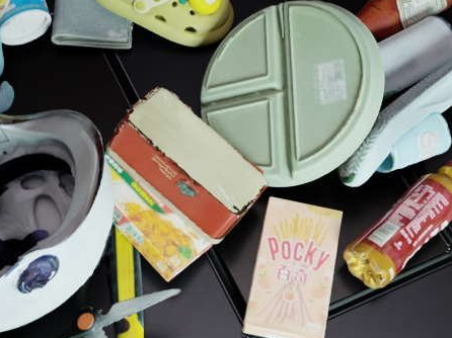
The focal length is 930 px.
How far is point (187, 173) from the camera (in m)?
0.985
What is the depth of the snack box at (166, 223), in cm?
102.2
